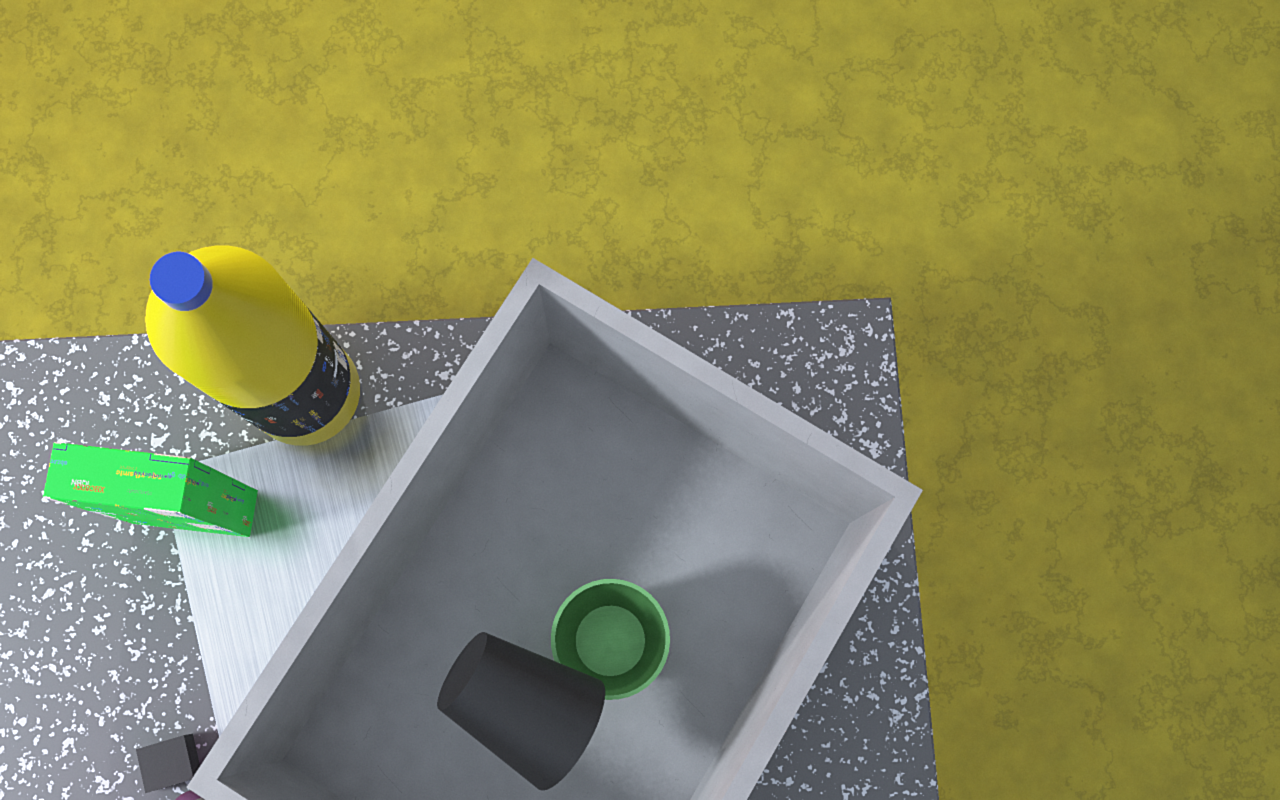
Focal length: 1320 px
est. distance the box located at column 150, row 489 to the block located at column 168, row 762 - 9.2 inches
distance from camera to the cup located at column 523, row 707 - 33.1 inches
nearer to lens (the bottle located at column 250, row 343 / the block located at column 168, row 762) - The bottle
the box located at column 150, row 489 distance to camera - 33.6 inches
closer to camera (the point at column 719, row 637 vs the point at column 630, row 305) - The point at column 719, row 637
